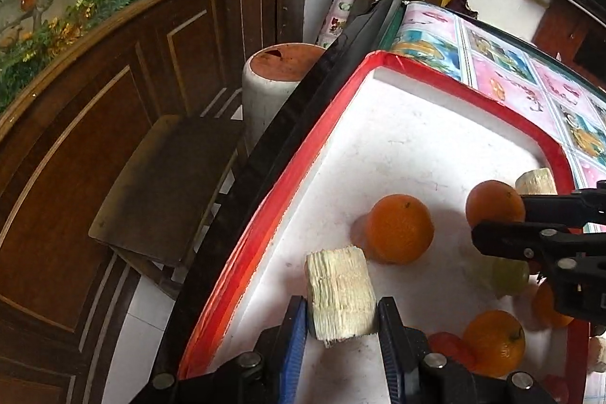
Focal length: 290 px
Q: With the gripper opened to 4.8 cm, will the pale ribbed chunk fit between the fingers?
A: yes
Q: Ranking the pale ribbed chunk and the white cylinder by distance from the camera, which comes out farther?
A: the white cylinder
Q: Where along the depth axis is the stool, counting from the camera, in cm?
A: 49.5 cm
